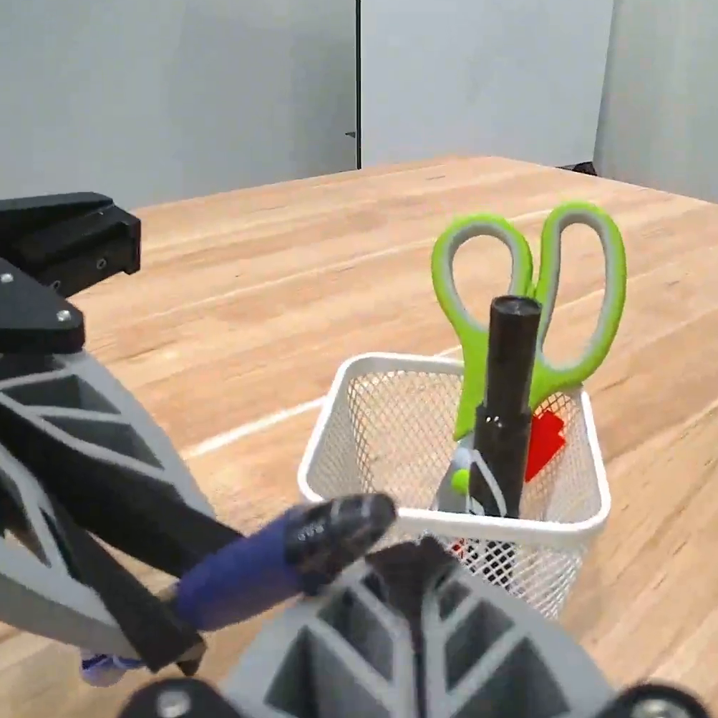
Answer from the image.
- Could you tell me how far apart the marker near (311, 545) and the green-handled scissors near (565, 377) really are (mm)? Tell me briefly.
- approx 184mm
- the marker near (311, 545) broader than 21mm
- No
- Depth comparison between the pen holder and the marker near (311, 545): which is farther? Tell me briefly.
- It's the pen holder.
